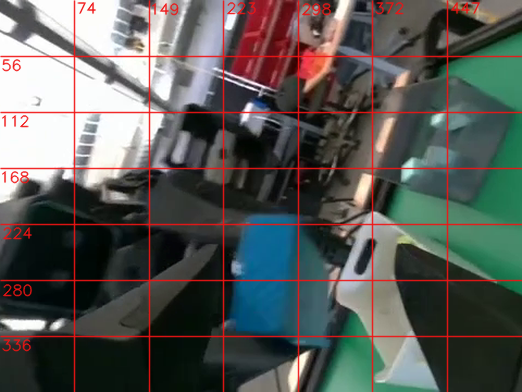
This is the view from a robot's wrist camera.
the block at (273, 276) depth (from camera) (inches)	3.7
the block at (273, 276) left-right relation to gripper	left
